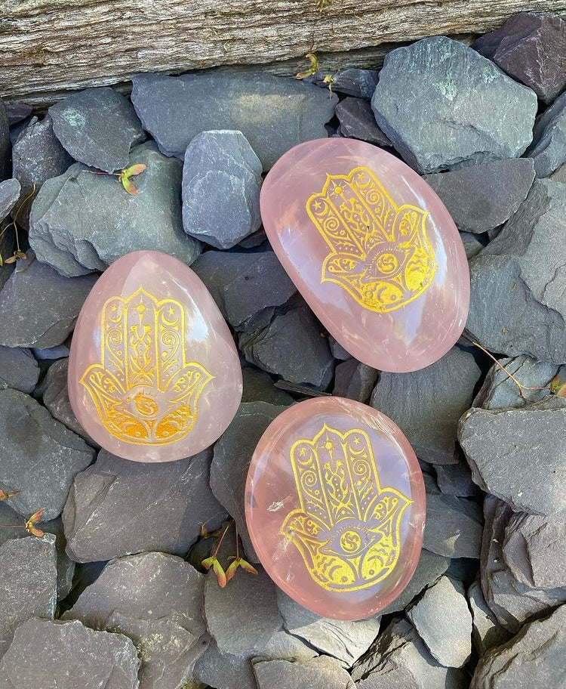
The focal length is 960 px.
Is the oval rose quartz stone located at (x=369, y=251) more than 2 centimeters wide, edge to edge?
Yes

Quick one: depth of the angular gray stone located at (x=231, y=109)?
About 27 centimeters from the camera.

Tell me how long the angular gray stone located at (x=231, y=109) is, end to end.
I'd guess 6 centimeters.

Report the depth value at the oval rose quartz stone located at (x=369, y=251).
I'd say 25 centimeters.

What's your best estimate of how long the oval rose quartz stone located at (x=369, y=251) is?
I'd put the oval rose quartz stone located at (x=369, y=251) at 7 centimeters.

